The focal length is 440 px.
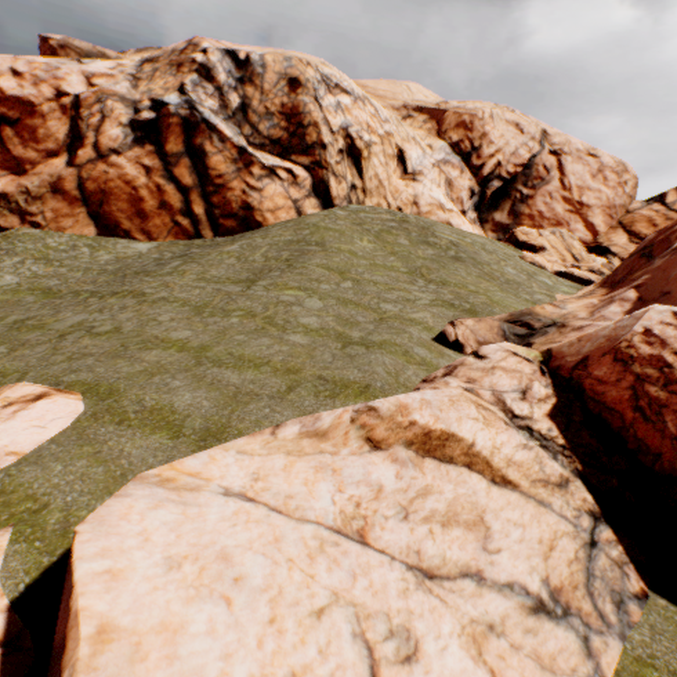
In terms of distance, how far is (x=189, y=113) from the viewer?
29.3 metres

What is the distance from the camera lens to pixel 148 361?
12.6 m

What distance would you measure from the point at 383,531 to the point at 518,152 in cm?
5291

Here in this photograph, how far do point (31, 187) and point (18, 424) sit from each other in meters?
26.0

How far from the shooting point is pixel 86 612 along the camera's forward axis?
450 cm

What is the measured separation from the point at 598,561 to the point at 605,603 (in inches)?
28.5

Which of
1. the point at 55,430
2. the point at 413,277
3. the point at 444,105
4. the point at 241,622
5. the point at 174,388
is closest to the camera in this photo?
the point at 241,622

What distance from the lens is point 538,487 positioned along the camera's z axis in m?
8.10

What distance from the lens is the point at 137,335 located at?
48.1 ft

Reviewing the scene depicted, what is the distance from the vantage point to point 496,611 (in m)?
6.27

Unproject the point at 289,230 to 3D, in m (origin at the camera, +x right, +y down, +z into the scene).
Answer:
(-2.93, -6.64, 27.36)

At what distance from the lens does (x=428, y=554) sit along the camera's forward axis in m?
6.72

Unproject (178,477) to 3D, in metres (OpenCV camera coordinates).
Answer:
(-2.41, 2.12, 6.88)

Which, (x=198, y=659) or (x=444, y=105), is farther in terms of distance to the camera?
(x=444, y=105)

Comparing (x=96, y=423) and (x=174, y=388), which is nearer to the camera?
(x=96, y=423)

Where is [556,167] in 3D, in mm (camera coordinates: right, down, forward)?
(26067, -20385, 51526)

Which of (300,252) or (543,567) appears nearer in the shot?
(543,567)

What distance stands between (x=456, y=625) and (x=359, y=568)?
1.49 meters

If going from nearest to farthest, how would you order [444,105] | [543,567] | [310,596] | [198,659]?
[198,659], [310,596], [543,567], [444,105]

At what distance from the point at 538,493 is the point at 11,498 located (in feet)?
29.7

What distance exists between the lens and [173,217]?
30.3m

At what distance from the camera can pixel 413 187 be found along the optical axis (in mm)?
42031

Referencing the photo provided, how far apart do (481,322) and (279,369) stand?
7365 millimetres
